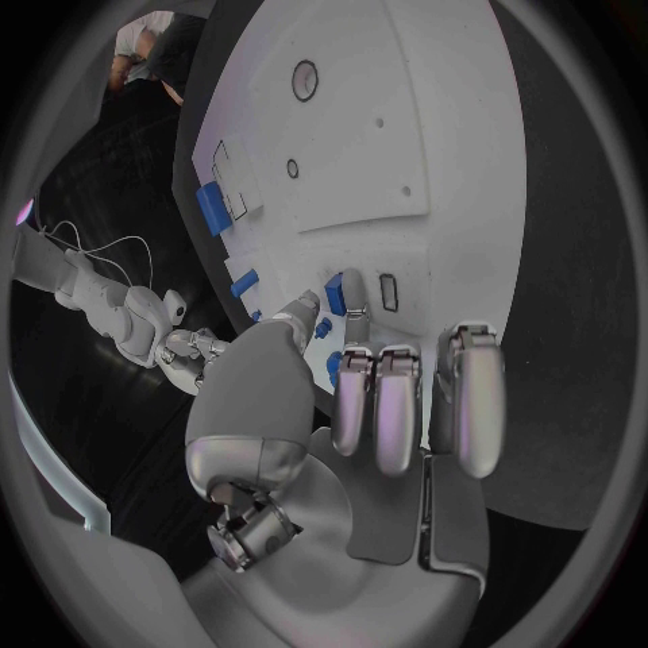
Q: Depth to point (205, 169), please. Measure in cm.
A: 19.8
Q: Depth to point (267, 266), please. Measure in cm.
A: 20.7
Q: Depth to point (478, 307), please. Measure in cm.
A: 8.5
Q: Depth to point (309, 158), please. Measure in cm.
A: 9.9
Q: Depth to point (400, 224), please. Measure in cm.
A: 9.5
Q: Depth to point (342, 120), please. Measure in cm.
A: 7.4
